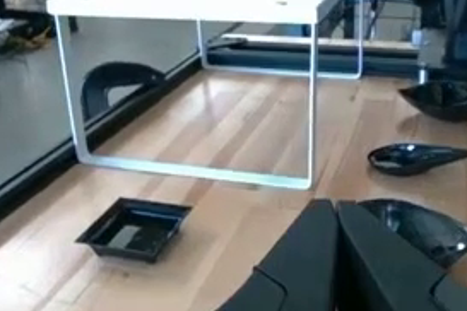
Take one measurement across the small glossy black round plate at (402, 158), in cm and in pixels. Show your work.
Physical size ≈ 8.4 cm
Edges: (368, 159), (461, 159)
Apparent size = 461 - 368 = 93 px
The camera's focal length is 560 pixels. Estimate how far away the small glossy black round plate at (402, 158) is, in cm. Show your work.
Distance from the camera = focal length · physical size / apparent size = 560 · 8.4 / 93 = 50.6 cm
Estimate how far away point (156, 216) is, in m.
0.424
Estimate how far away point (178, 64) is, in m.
0.758
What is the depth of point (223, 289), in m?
0.359
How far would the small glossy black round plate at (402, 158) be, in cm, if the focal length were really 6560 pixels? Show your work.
Distance from the camera = focal length · physical size / apparent size = 6560 · 8.4 / 93 = 592.5 cm
